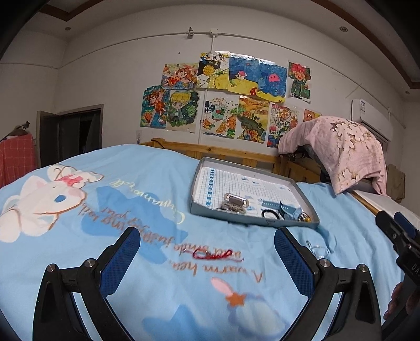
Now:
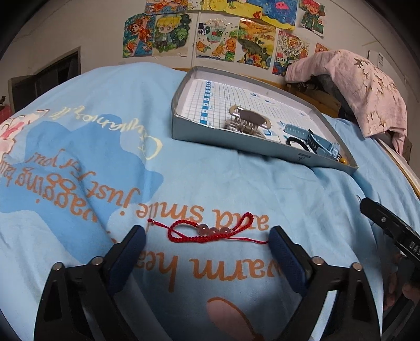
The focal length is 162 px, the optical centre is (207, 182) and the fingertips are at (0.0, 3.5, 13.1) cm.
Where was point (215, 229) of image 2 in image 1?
[214, 254]
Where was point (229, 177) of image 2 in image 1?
[221, 235]
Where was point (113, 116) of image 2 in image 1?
[153, 194]
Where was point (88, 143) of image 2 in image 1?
[142, 209]
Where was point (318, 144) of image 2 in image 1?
[284, 212]
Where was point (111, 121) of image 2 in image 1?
[153, 197]
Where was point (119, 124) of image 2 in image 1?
[158, 201]
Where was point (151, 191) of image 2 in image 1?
[181, 238]
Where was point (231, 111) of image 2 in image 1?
[225, 197]
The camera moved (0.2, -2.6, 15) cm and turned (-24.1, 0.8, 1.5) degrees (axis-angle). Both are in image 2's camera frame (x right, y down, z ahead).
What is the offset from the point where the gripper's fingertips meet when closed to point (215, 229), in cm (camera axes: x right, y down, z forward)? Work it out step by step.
Match in image 1: (214, 254)
Lens distortion: too large to triangulate
Depth ≈ 11.4 cm
Right of the camera = (x - centre x) * depth / focal length = (215 - 207) * 11.4 / 162 = 0.6 cm
Down from the camera = (y - centre y) * depth / focal length = (229 - 182) * 11.4 / 162 = 3.3 cm
From the fingertips = (right, down, depth) - fingertips = (0.6, 3.3, 11.4) - (0.0, 3.5, 13.1) = (0.6, -0.2, -1.7) cm
Between the fingers? yes
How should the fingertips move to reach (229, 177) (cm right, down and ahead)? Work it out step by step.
Match in image 1: (221, 235)
Lens distortion: too large to triangulate
Depth ≈ 16.0 cm
Right of the camera = (x - centre x) * depth / focal length = (229 - 207) * 16.0 / 162 = 2.2 cm
Down from the camera = (y - centre y) * depth / focal length = (177 - 182) * 16.0 / 162 = -0.5 cm
From the fingertips = (right, down, depth) - fingertips = (2.2, -0.5, 16.0) - (0.0, 3.5, 13.1) = (2.2, -4.0, 2.9) cm
Between the fingers? no
